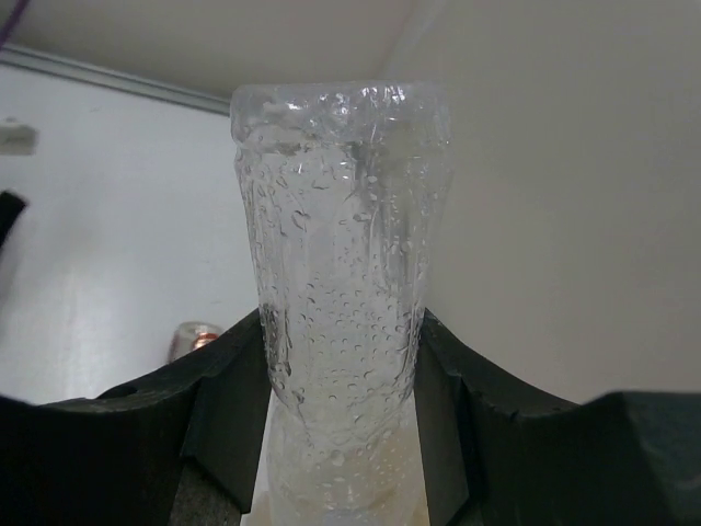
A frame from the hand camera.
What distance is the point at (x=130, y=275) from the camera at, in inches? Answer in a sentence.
From where the picture was taken, the point at (x=130, y=275) is about 21.1 inches away.
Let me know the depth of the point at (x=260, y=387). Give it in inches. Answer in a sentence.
The camera is separated from the point at (x=260, y=387) by 4.7 inches.
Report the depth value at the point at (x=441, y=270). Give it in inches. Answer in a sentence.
The distance between the lens and the point at (x=441, y=270) is 29.7 inches.
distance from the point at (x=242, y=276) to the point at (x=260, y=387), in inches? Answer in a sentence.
In the real scene, the point at (x=242, y=276) and the point at (x=260, y=387) are separated by 20.6 inches, point to point.
